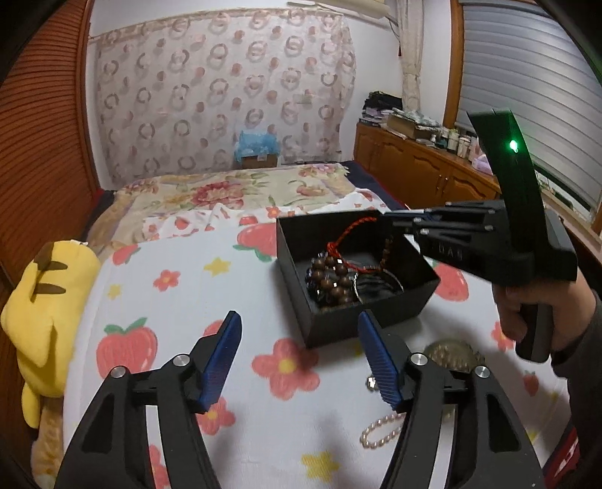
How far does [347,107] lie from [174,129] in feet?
5.180

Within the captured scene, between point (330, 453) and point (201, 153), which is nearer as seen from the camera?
point (330, 453)

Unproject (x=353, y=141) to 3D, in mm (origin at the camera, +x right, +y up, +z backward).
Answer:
(538, 1157, -2103)

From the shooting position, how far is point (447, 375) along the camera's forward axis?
63 mm

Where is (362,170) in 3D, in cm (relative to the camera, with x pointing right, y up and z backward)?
(38.2, 53.4, -134.1)

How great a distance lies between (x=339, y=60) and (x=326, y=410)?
2.325m

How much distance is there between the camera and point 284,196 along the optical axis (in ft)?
3.469

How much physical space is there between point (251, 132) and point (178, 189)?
1.044 metres

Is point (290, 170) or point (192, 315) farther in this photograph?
point (290, 170)

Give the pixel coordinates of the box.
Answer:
[380,315]

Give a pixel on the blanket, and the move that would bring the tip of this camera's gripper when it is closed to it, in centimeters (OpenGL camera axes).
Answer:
[181, 312], offset (-12.2, -2.3, -7.9)

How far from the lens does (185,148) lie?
5.390ft

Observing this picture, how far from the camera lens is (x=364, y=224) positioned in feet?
0.894

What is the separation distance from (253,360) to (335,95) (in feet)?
7.205

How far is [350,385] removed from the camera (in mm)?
166

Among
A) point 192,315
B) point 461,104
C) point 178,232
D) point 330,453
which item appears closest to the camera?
point 330,453

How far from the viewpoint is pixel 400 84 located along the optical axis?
1713 millimetres

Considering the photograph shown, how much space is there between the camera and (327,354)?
18.8 centimetres

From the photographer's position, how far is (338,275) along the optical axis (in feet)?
0.760
